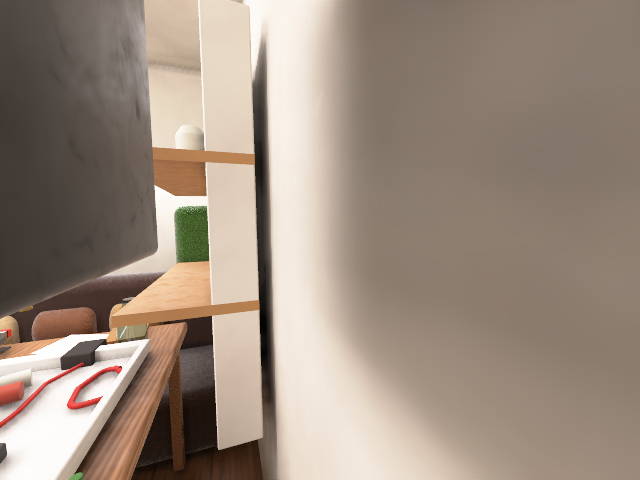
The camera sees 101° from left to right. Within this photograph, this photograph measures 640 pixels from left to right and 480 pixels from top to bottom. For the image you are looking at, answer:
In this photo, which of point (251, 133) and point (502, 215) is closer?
point (502, 215)

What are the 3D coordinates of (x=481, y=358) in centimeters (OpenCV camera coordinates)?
(8.3, 6.1, 13.4)

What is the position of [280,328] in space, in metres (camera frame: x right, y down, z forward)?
(-0.102, 0.230, 0.682)

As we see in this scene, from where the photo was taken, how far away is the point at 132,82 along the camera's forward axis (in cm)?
23.4

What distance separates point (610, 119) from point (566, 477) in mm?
132

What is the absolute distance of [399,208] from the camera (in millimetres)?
194

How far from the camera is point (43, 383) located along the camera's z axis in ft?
2.652

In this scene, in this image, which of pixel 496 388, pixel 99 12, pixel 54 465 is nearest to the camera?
pixel 496 388

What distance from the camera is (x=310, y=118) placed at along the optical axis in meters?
0.383

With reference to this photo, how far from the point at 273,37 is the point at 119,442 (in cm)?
103.1

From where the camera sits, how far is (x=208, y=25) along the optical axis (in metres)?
0.686

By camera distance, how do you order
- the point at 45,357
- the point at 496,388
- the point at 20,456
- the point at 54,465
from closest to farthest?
the point at 496,388 → the point at 54,465 → the point at 20,456 → the point at 45,357

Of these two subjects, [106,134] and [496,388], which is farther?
[106,134]

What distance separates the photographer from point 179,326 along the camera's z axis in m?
1.329

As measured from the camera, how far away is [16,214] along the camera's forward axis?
9.9 centimetres

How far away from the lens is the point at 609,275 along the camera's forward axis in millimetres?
88

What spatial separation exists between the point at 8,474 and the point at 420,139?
952 mm

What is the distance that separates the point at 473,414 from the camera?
0.460 feet

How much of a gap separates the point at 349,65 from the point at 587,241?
250mm

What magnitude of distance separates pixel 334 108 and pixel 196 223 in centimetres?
146.5

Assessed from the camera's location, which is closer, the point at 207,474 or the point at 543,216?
the point at 543,216

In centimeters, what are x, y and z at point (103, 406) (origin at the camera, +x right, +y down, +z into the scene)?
(-55.0, 42.3, 66.7)

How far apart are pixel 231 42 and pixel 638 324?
2.962 ft
